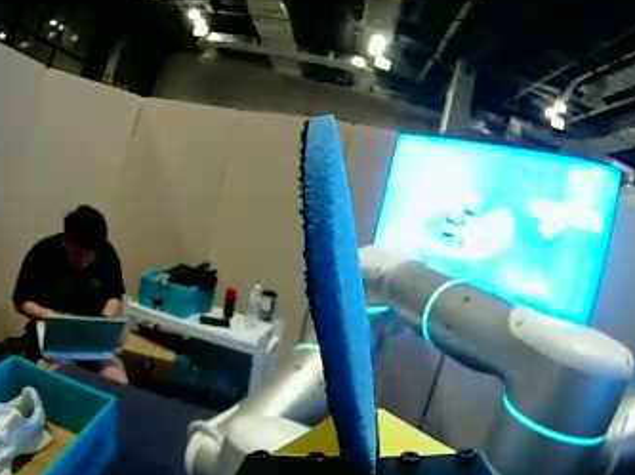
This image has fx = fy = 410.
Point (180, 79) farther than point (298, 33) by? 0.91 m
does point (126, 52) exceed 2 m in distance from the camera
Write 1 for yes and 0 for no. 1
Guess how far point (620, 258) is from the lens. 1.92 m
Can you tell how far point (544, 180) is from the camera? 1.41 m
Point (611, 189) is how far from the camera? 1.21 m
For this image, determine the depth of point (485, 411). 2.05 m
